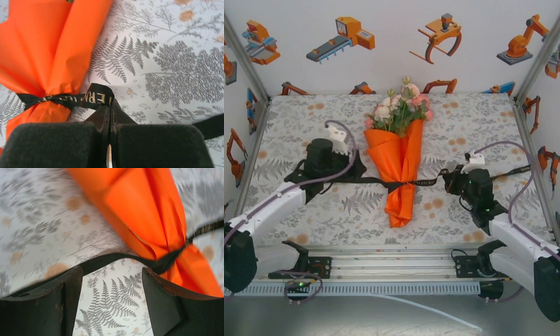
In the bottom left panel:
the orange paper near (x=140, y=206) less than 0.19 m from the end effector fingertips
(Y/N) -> Y.
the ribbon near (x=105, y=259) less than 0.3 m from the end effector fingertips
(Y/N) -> Y.
